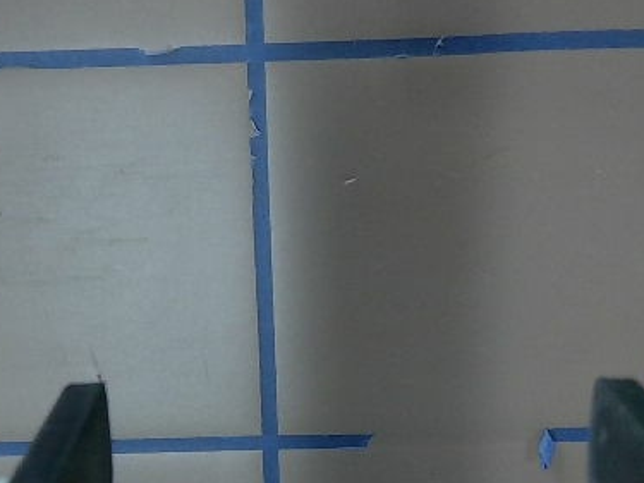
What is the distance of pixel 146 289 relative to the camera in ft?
1.538

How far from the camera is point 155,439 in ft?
1.632

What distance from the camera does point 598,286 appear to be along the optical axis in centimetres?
47.5

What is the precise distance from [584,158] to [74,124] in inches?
11.22

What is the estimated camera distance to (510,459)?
507 mm

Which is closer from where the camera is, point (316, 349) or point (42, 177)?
point (42, 177)

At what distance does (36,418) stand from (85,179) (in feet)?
0.508

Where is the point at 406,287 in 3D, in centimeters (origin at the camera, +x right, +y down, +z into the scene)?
(4.9, 2.7, 47.3)

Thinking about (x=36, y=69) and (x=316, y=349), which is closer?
(x=36, y=69)

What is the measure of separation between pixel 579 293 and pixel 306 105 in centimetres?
19.3

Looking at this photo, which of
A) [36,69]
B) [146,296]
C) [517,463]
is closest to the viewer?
[36,69]

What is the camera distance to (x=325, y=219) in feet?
1.508

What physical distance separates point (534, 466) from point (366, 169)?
0.216m

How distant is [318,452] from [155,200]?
0.610 ft

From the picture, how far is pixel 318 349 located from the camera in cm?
48.3

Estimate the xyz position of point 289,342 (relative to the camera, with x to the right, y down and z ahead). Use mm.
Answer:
(-20, 60, 481)

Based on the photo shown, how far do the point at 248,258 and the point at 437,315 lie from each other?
116 millimetres

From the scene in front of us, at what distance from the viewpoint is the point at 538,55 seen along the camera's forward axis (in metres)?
0.436

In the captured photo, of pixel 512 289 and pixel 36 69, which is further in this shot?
pixel 512 289

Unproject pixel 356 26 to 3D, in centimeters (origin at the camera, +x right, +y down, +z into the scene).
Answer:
(1.8, -11.6, 42.9)

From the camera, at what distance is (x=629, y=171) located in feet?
1.493

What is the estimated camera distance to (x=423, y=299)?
0.475 metres

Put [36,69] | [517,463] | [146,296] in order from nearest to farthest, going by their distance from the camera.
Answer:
[36,69], [146,296], [517,463]
